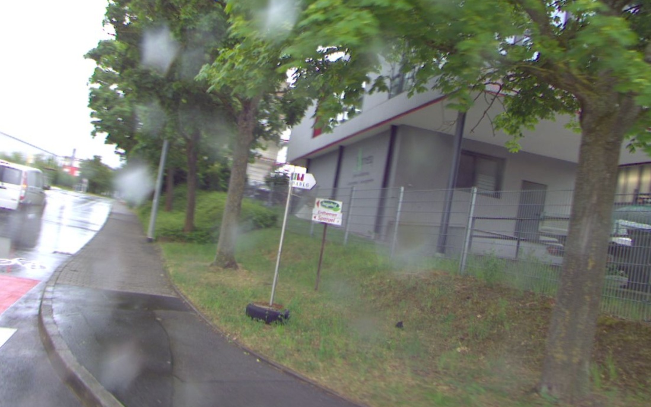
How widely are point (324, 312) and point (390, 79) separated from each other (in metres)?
4.45

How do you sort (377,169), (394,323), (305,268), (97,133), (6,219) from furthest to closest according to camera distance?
1. (97,133)
2. (377,169)
3. (6,219)
4. (305,268)
5. (394,323)

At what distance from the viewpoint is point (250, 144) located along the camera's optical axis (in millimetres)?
12163

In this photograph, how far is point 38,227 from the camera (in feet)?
60.1

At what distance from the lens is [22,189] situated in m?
17.5

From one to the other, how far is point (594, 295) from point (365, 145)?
16.5 meters

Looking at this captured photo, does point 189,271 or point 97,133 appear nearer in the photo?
point 189,271

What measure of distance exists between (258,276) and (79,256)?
3.95 metres

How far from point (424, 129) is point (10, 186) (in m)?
13.1

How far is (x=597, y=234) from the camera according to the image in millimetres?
5446

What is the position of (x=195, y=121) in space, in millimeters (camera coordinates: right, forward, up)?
(-3036, 13352, 1839)

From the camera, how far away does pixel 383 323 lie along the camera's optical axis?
874 centimetres

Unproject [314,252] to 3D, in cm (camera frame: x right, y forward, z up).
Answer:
(-27, 1328, -107)

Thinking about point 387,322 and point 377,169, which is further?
point 377,169

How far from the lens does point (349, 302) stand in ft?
33.0

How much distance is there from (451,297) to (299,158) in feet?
72.8

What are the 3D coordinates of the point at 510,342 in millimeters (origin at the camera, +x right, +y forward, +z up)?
(2222, 7447, -1628)

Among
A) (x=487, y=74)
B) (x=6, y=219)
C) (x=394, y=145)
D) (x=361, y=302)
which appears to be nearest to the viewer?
(x=487, y=74)

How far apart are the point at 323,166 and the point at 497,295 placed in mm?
18977

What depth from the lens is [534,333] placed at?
24.6 feet

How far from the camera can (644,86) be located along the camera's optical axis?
13.9 ft

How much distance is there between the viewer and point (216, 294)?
29.9 feet

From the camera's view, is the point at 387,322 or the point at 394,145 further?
the point at 394,145
